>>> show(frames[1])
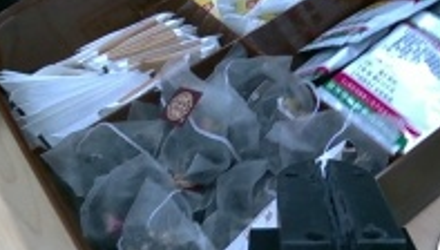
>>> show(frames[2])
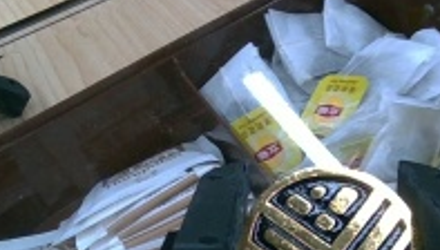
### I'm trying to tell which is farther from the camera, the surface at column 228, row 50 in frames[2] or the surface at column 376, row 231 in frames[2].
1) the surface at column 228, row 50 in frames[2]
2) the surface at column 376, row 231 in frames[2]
1

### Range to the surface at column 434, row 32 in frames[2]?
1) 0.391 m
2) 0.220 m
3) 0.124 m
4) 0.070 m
2

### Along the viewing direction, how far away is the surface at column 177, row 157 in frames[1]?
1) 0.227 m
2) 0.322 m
1

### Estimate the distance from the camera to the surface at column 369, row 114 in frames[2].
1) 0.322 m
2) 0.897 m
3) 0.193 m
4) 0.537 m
3

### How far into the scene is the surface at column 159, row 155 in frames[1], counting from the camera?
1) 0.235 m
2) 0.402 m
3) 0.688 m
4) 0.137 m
1

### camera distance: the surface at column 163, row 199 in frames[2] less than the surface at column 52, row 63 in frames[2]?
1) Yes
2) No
1

